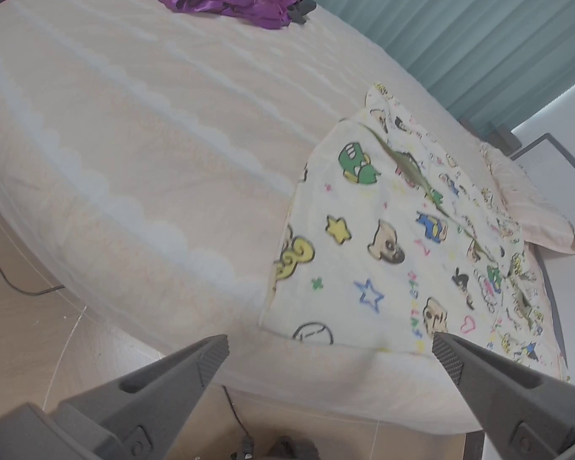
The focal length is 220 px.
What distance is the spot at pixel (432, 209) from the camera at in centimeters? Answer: 23.9 cm
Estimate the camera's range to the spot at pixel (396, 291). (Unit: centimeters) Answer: 14.6 cm
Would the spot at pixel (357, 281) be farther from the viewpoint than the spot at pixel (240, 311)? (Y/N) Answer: Y
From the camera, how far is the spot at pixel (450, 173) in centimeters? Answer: 33.4 cm
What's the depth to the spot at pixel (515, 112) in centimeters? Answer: 94.3 cm
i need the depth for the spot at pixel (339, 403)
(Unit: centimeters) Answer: 13.3 cm
